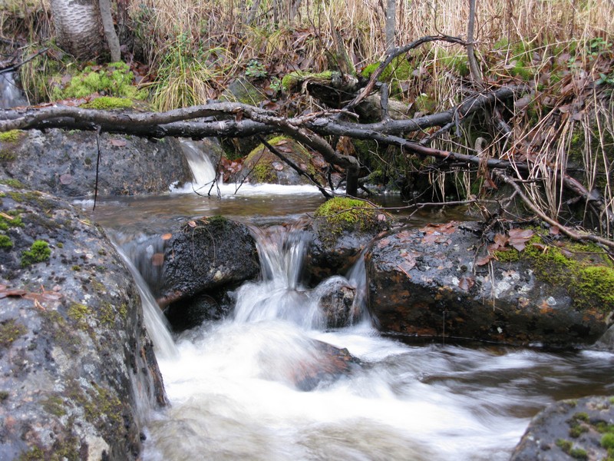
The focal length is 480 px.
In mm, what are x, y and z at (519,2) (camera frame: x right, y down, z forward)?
(2585, -2762, 5855)

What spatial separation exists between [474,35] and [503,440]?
5.22 metres

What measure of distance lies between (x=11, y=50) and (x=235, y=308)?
8.75m

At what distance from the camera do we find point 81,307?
222cm

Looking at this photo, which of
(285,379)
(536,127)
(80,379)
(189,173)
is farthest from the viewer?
(189,173)

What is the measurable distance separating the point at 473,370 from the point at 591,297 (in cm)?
99

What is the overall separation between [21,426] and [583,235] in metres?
3.72

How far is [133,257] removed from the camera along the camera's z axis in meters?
4.02

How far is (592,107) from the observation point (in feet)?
14.4

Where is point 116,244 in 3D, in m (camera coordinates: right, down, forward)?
(-1.63, 0.12, 4.13)

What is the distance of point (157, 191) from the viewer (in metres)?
6.82

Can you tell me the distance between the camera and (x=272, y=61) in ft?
30.8

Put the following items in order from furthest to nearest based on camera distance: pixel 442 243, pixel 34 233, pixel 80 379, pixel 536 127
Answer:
pixel 536 127 > pixel 442 243 > pixel 34 233 > pixel 80 379

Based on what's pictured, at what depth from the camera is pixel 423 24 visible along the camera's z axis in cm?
711

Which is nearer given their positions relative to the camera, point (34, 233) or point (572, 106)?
point (34, 233)

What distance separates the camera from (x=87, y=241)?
2621 mm

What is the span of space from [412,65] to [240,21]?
17.2 ft

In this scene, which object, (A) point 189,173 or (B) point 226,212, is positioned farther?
(A) point 189,173

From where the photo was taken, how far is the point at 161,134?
3.73 m

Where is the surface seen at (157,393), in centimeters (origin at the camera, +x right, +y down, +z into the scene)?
(-80, 87, 259)

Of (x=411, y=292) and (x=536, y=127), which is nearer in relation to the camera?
(x=411, y=292)

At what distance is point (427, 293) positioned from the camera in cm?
376

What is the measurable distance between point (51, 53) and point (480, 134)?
8323mm
